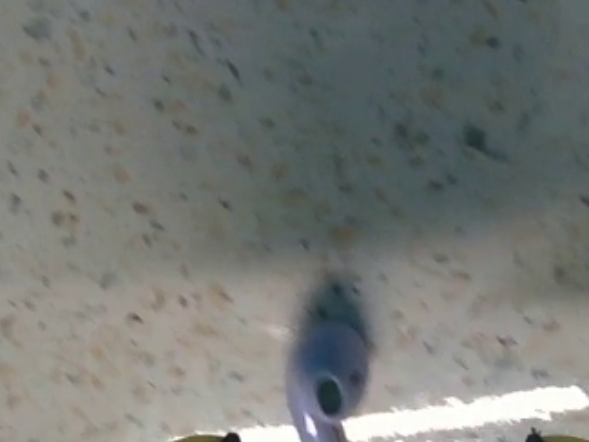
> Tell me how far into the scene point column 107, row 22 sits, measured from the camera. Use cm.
11.5 centimetres
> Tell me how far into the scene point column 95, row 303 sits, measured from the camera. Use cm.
13.0 centimetres
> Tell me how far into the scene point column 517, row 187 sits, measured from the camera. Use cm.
10.8 centimetres
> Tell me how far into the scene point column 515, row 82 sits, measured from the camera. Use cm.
10.4 centimetres
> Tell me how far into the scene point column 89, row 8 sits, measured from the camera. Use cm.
11.5 centimetres
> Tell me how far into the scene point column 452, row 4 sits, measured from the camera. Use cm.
10.3 centimetres
